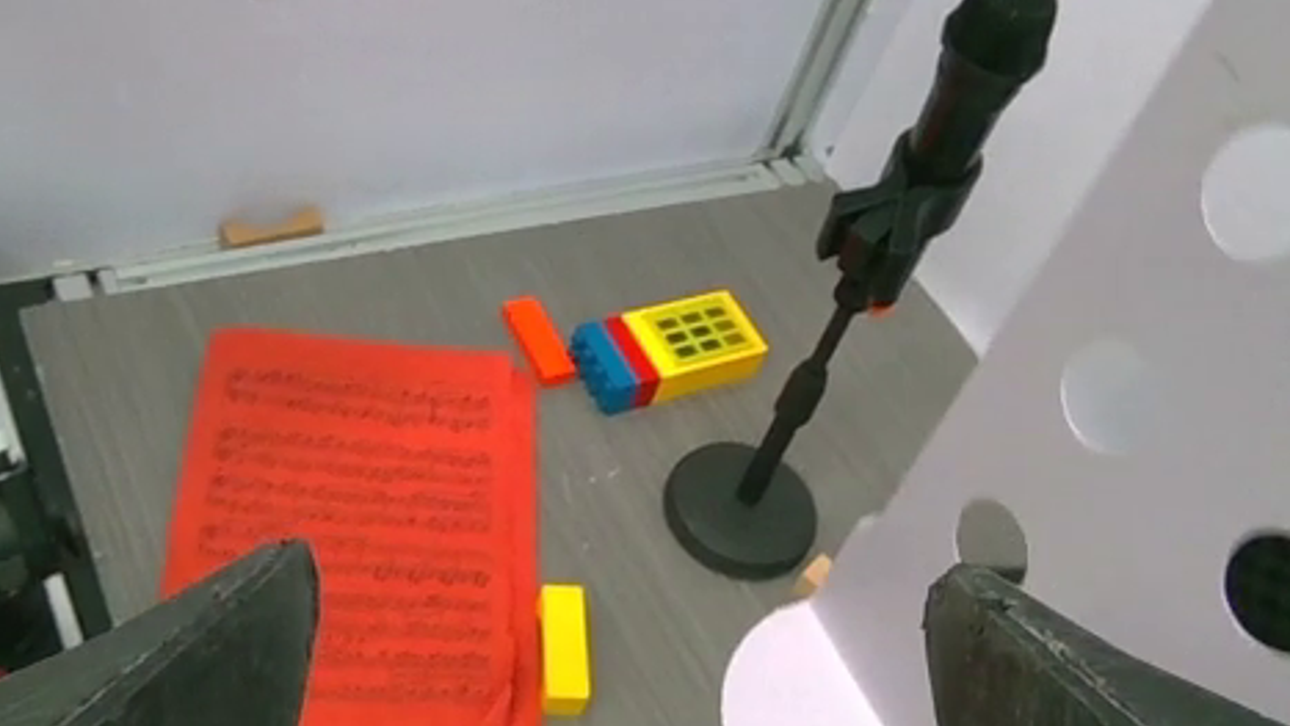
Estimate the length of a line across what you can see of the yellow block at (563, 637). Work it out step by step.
Actual span ≈ 7.9 cm
Endpoints: (561, 585), (568, 715)
Apparent span = √((568 − 561)² + (715 − 585)²) = 130 px
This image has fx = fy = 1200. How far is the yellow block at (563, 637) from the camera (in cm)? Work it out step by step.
Distance = focal length × actual span / apparent span = 1200 × 7.9 / 130 = 72.9 cm
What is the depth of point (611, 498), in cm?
82.1
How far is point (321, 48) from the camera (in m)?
0.848
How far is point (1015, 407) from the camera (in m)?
0.226
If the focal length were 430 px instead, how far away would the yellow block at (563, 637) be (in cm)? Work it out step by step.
Distance = focal length × actual span / apparent span = 430 × 7.9 / 130 = 26.1 cm
